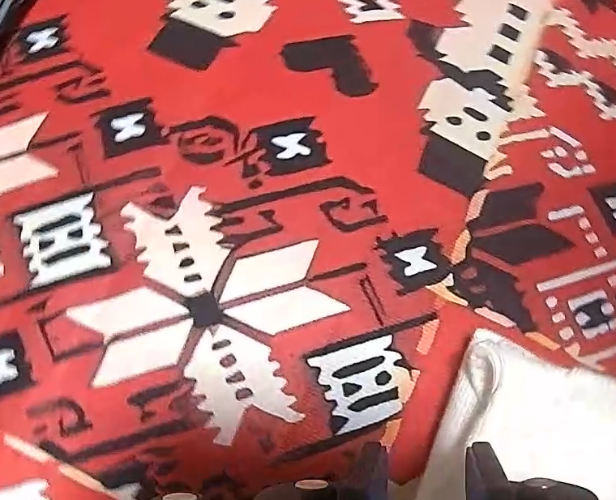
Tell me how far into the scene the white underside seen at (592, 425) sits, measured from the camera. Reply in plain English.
The distance from the camera to the white underside seen at (592, 425) is 0.170 meters.

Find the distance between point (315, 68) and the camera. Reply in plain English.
As far as I can tell, point (315, 68) is 0.261 meters from the camera.

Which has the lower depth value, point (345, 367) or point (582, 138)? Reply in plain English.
Measured from the camera, the closer of point (345, 367) and point (582, 138) is point (345, 367).

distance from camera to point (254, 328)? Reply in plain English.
Along the camera's viewing axis, point (254, 328) is 0.223 meters out.

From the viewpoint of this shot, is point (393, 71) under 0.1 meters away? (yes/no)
no

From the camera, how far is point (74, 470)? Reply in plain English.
Looking through the camera, point (74, 470) is about 0.199 meters away.

